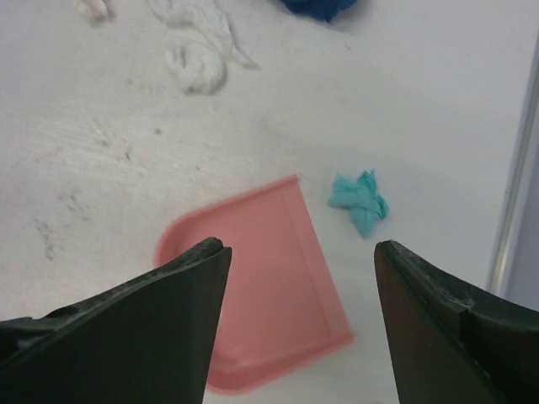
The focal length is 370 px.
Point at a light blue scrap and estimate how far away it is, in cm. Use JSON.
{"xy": [359, 202], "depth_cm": 29.9}
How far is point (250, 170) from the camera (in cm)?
30.2
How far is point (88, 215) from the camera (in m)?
0.280
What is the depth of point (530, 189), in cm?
36.3
